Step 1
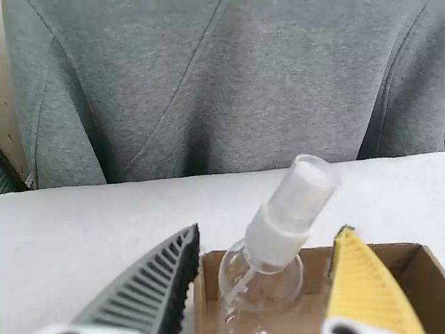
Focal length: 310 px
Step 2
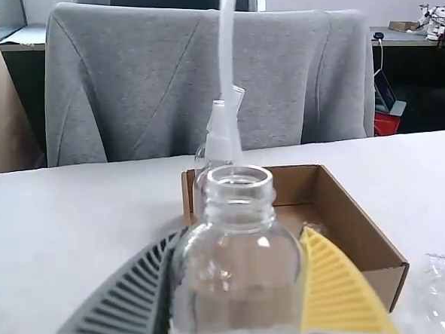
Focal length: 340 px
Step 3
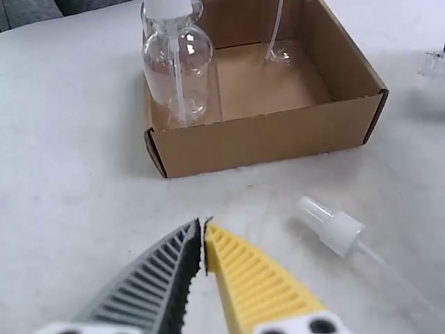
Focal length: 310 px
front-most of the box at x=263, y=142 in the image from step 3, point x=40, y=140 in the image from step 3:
The box at x=263, y=142 in the image from step 3.
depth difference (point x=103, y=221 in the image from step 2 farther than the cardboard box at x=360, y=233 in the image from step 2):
7.3 centimetres.
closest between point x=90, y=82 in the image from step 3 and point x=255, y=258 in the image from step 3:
Point x=255, y=258 in the image from step 3.
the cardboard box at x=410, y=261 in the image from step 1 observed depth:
21.6 centimetres.
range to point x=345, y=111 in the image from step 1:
34.4 centimetres.
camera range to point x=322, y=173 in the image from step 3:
25.3 centimetres.
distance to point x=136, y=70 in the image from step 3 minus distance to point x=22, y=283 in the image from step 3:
13.4 centimetres.
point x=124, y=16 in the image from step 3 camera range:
42.9 centimetres.
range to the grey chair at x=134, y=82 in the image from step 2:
45.8 centimetres.
